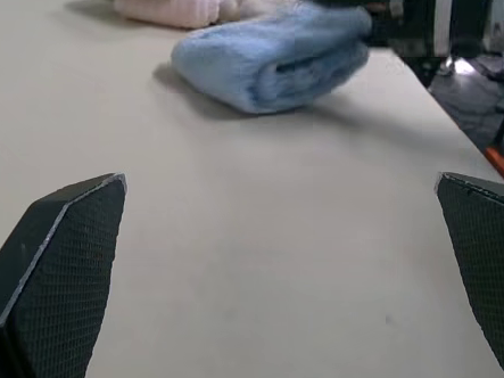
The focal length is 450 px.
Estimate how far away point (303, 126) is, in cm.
34.7
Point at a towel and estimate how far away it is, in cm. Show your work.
Pixel: (269, 65)
Opposite edges: (192, 84), (363, 38)
Size in pixels = sqrt((363 - 192)**2 + (84 - 38)**2) = 177 px
Real size ~ 14.4 cm
Depth = focal length * real size / size in pixels = 450 * 14.4 / 177 = 36.6 cm
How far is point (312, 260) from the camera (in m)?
0.211
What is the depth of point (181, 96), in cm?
36.5
